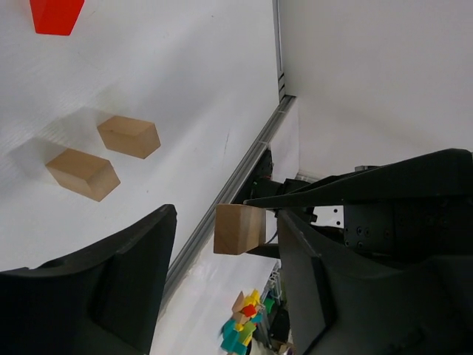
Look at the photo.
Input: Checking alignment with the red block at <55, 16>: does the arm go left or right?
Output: left
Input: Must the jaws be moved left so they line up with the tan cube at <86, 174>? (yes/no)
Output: yes
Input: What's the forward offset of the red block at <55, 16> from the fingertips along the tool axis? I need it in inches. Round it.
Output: 5 in
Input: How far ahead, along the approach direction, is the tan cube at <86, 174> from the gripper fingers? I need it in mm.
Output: 57 mm
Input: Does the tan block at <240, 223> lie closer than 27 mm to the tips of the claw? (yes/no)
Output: yes
